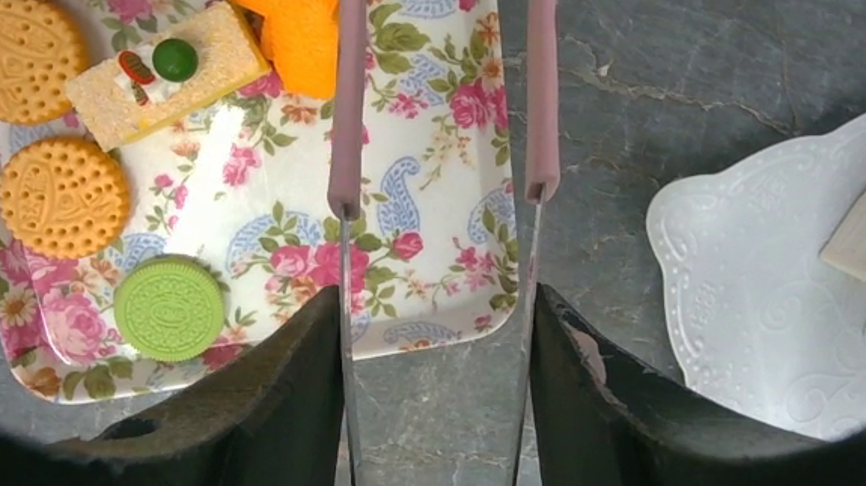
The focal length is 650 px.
The floral tray at (229, 173) is the destination. Which way should the yellow biscuit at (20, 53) be pushed: left or right?
right

Toward the yellow biscuit in the image: is the floral tray at (229, 173) moved up or down?
up

